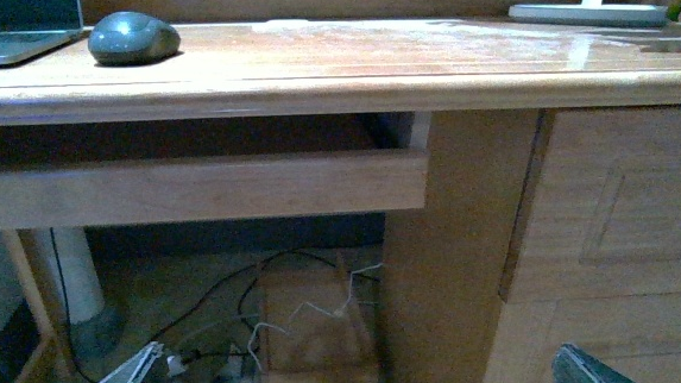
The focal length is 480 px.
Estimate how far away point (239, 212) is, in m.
0.372
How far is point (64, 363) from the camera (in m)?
1.124
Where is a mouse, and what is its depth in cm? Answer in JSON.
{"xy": [128, 38], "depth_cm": 37.7}
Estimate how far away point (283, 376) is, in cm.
103.5
